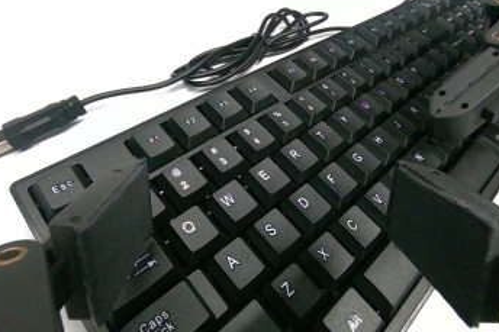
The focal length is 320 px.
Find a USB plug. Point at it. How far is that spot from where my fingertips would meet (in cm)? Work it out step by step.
Where the fingertips would meet: at (269, 178), depth ~ 11.4 cm
USB plug: at (29, 128), depth ~ 13.9 cm
Ahead = object depth - fingertip depth = 13.9 - 11.4 = 2.5 cm
Right of the fingertips ~ -10.4 cm
Down from the fingertips ~ -2.1 cm
Distance = sqrt(ahead**2 + right**2 + down**2) = sqrt(2.5**2 + (-10.4)**2 + (-2.1)**2) = 10.9 cm
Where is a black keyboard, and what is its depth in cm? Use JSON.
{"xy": [273, 257], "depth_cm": 11.3}
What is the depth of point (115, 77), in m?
0.179
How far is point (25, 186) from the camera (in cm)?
11.3
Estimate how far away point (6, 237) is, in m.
0.119
